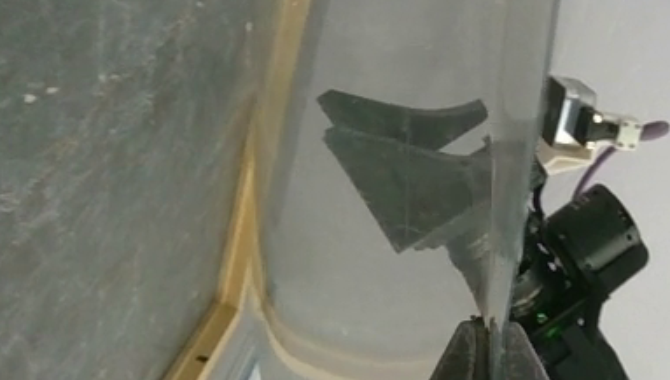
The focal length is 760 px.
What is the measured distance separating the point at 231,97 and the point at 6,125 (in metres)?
0.209

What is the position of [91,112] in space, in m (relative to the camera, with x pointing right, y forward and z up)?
(-0.070, 0.249, 0.022)

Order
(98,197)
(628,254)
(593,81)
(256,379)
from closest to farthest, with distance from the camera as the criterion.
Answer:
(98,197) < (628,254) < (593,81) < (256,379)

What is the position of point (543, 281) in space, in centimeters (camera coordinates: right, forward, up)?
(14.2, 50.2, -6.2)

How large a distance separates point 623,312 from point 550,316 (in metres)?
0.287

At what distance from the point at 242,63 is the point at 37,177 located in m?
0.197

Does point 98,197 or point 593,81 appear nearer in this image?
point 98,197

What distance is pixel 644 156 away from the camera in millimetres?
671

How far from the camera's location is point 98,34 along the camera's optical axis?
238 mm

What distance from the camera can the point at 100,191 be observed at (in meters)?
0.273

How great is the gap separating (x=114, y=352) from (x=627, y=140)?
12.98 inches

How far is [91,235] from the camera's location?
277 mm

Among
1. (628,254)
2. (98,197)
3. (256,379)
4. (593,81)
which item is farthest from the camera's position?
(256,379)

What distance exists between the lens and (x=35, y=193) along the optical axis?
229 mm

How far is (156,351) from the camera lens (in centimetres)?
40.5

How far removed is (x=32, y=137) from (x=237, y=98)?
8.17 inches

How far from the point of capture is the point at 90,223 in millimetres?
272

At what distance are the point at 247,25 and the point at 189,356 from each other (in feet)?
0.631

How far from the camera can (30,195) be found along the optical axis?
22.6cm

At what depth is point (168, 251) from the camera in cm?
37.7

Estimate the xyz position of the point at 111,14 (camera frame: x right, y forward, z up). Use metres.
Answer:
(-0.063, 0.243, 0.050)
